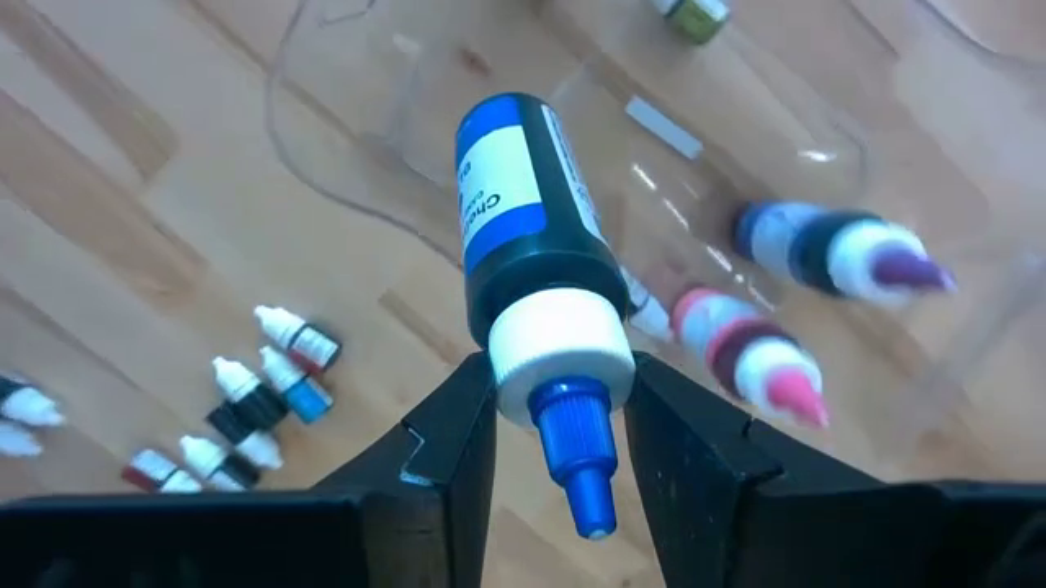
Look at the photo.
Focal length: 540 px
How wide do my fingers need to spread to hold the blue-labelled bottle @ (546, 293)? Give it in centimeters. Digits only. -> 3.2
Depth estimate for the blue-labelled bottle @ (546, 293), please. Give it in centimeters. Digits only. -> 10.2
